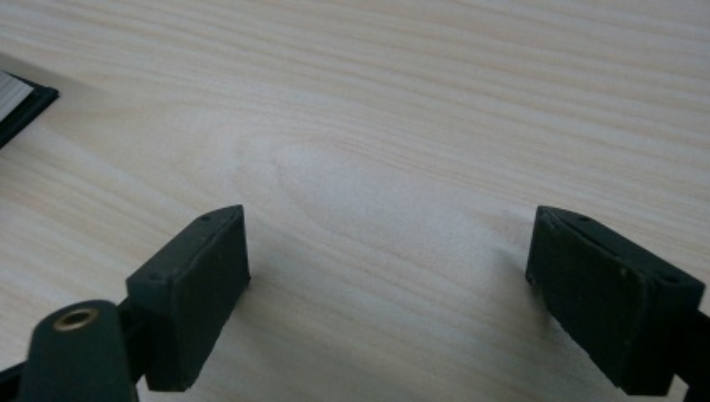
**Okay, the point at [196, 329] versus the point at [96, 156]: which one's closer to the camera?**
It looks like the point at [196, 329] is nearer.

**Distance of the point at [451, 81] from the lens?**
Close to 13.8 cm.

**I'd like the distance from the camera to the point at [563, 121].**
Depth: 12.8 cm.

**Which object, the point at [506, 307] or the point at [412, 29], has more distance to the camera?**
The point at [412, 29], by depth.

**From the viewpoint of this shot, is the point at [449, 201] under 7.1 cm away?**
no

